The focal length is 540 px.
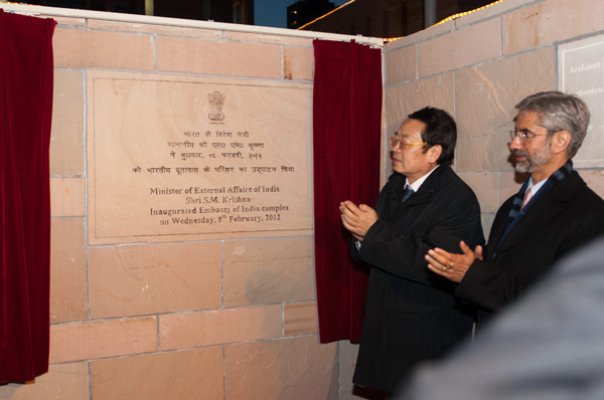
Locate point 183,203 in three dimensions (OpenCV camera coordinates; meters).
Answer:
(-0.64, 0.02, 2.94)

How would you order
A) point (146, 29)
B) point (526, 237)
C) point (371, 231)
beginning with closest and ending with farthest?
1. point (526, 237)
2. point (371, 231)
3. point (146, 29)

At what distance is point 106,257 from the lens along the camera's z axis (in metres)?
2.80

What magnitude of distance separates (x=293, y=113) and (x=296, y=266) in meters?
0.91

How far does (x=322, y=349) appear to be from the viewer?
3.28 metres

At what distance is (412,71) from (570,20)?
1.01m

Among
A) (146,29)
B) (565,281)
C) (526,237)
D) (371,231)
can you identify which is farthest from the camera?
(146,29)

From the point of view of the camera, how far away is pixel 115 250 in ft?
9.26

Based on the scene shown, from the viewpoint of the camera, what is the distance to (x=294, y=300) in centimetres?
321

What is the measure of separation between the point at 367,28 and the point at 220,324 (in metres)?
17.2

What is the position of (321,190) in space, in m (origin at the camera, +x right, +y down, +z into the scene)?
(0.11, -0.06, 3.16)

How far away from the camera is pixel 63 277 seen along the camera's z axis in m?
2.74

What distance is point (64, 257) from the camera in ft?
9.00

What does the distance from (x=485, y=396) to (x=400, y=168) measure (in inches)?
89.8

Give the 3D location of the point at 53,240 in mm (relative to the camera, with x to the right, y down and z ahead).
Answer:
(-1247, 205, 2723)

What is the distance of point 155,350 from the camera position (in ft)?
9.53

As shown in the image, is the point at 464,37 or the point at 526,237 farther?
the point at 464,37

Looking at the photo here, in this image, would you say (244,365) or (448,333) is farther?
(244,365)

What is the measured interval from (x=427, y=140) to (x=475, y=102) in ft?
1.22

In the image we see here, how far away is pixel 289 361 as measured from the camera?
320cm

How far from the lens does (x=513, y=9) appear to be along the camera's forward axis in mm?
2471

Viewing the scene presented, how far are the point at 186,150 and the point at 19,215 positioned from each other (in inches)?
34.6

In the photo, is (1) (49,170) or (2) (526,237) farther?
(1) (49,170)
